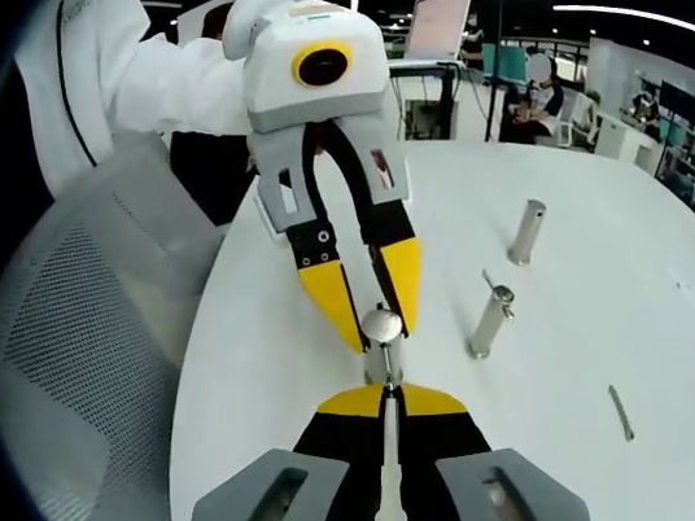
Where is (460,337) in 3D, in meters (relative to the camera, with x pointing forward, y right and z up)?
(0.185, 0.083, -0.058)

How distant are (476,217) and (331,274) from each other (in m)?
0.24

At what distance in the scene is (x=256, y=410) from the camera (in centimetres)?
15.9

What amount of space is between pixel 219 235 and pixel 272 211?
225 mm

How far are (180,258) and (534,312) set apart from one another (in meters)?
0.35

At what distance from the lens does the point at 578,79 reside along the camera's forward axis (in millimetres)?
2863

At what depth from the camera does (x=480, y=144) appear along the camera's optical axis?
50.9cm

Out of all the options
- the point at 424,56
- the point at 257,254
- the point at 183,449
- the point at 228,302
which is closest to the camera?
the point at 183,449

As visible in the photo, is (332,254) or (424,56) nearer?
(332,254)

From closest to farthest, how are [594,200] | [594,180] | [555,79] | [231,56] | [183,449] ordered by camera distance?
[231,56] → [183,449] → [594,200] → [594,180] → [555,79]

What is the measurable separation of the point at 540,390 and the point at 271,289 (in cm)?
23.5

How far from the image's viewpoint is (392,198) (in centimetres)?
13.9

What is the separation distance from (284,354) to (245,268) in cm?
11.3

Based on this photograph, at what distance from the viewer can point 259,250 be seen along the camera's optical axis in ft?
0.95

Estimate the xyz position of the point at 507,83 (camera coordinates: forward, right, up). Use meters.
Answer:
(1.239, 0.966, 1.129)

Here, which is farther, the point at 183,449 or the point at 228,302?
the point at 228,302

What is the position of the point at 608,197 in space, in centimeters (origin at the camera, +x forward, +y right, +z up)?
(33.1, 48.8, 12.4)

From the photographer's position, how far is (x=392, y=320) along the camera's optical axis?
0.13 m

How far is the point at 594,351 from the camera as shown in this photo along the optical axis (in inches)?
5.80

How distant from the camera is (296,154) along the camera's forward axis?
138mm

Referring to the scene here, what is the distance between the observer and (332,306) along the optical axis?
0.13 meters

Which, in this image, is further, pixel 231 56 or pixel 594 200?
pixel 594 200

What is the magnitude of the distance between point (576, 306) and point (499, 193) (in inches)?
8.22
